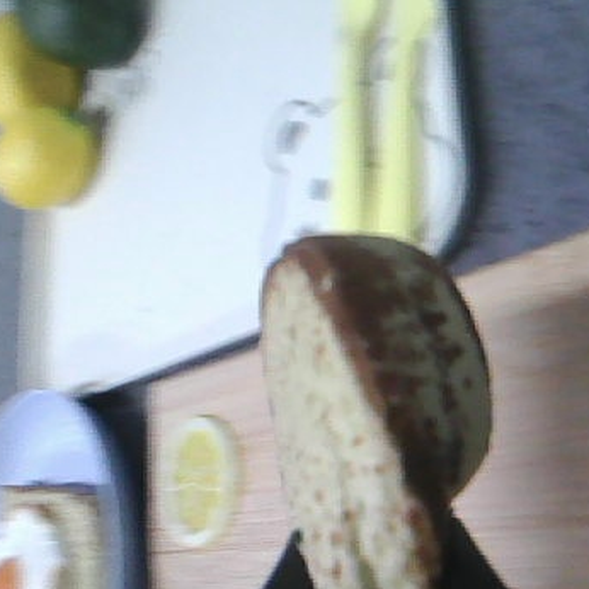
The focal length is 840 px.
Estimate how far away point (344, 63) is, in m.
0.368
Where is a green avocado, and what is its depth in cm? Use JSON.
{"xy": [84, 16], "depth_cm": 50.2}
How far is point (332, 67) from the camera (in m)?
0.390
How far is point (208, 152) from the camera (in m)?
0.455
